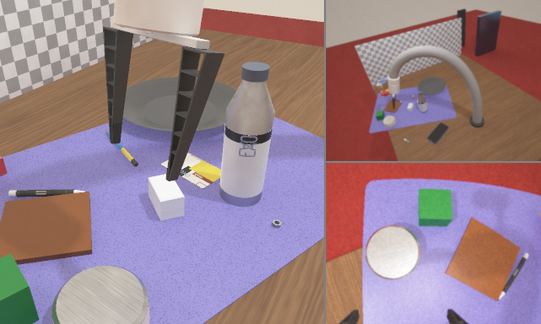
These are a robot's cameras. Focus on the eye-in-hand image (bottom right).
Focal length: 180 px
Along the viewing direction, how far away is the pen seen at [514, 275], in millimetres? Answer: 305 millimetres.
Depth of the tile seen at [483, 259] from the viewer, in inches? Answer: 11.9 inches.
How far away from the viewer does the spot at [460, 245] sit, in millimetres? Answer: 302 millimetres.
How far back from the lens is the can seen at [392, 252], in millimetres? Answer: 261 millimetres.
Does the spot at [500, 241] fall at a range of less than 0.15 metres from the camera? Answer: No.
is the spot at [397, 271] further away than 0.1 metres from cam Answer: Yes.
